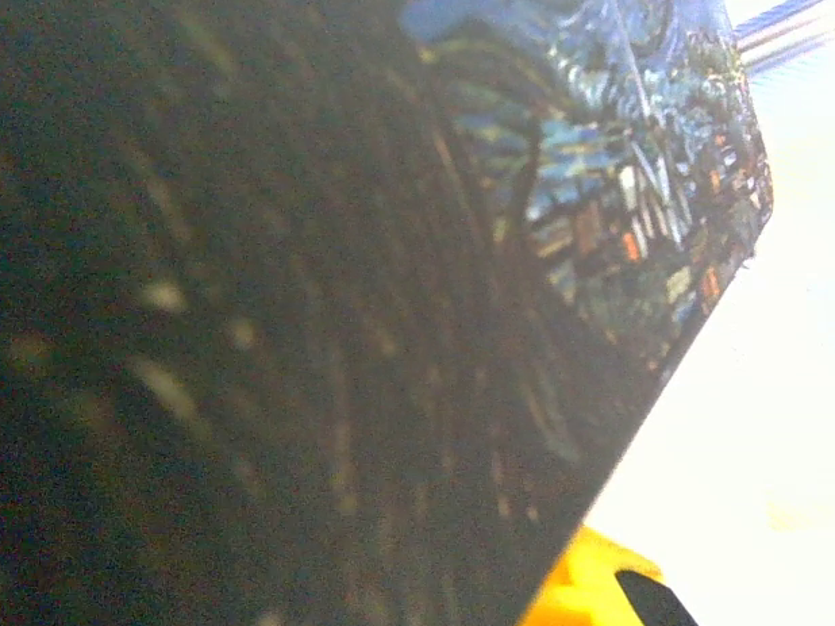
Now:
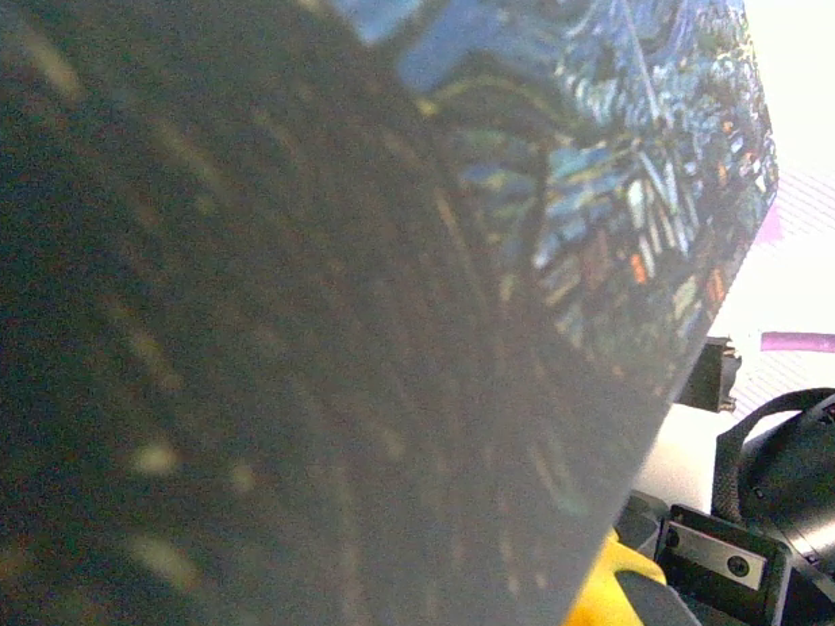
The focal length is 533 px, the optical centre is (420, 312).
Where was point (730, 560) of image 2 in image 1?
out of view
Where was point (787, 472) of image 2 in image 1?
out of view
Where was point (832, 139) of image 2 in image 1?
out of view
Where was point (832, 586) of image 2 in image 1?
out of view
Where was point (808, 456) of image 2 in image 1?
out of view
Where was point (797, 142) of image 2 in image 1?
out of view
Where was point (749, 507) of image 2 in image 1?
out of view
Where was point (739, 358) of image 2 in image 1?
out of view
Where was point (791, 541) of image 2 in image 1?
out of view
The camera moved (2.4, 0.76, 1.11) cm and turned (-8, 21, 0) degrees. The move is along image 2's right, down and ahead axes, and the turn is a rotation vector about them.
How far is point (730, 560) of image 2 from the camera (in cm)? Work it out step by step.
Same point in image 1: out of view, so can't triangulate
Estimated depth ≈ 16.1 cm
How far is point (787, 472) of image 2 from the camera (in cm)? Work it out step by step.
Same point in image 1: out of view, so can't triangulate
Estimated depth ≈ 20.7 cm
